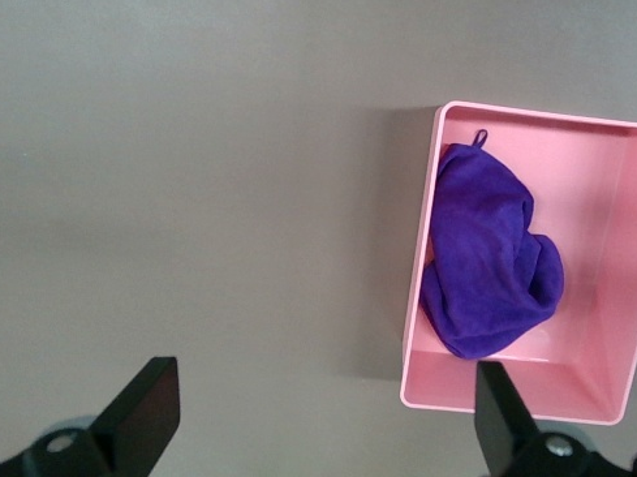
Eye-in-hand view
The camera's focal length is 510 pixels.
> Project the fingertip-to-purple cloth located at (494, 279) vector onto the approach axis: how long is it? Tell me briefly.
394 millimetres along the approach axis.
> The purple cloth left of the gripper?
no
